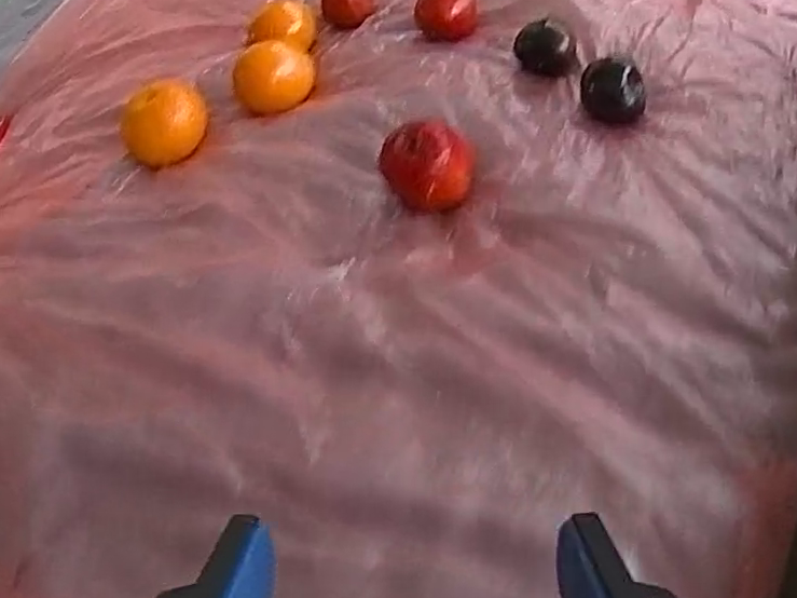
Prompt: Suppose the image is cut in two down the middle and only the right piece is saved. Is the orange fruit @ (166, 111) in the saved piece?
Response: no

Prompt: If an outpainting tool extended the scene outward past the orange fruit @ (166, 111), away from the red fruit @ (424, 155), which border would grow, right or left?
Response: left

